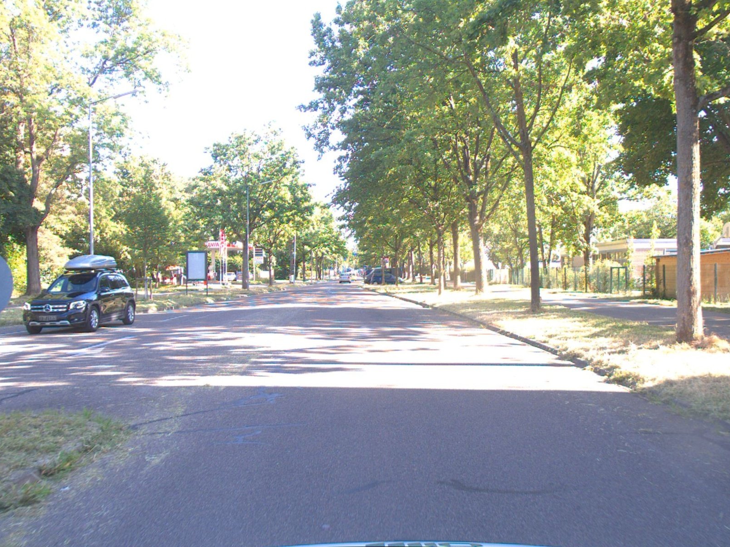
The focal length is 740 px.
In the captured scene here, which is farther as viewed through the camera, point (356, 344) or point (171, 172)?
point (171, 172)

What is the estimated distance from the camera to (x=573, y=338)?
14641mm

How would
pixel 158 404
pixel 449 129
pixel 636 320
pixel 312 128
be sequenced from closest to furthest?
1. pixel 158 404
2. pixel 636 320
3. pixel 449 129
4. pixel 312 128

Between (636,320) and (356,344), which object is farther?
(636,320)

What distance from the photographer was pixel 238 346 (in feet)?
49.5

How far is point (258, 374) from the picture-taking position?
1090cm

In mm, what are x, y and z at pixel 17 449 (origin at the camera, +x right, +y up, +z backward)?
(-2786, -1341, -5992)

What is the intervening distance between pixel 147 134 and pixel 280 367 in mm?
33591

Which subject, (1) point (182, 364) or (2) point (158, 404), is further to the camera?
(1) point (182, 364)

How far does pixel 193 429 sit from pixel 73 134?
35597 millimetres

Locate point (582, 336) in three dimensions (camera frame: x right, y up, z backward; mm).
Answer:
(4541, -1256, -15253)

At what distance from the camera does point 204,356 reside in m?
13.3

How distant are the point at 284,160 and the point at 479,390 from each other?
55.1m

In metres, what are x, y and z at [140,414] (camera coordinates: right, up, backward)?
(-2.38, -1.43, -7.91)

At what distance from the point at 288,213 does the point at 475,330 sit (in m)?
49.4

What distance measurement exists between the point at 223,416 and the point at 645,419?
4.41 meters

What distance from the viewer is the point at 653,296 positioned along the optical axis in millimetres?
33635

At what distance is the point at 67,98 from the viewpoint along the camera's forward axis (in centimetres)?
4512

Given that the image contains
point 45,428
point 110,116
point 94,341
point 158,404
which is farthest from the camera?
point 110,116

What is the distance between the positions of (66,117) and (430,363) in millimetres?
33609

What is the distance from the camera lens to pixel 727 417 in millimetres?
7502

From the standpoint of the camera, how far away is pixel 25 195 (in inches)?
1546

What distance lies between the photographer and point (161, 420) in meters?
7.52
